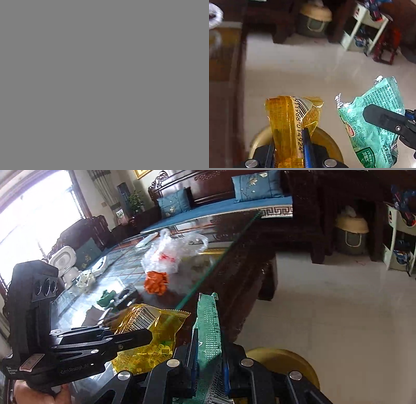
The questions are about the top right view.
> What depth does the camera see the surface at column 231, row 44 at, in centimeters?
26.5
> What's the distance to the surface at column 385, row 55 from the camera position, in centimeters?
189.9
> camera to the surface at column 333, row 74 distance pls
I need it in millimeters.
1221
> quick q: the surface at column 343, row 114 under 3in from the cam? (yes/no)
no
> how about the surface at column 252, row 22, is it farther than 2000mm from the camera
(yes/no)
no
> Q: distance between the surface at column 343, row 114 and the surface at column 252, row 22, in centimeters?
108.0
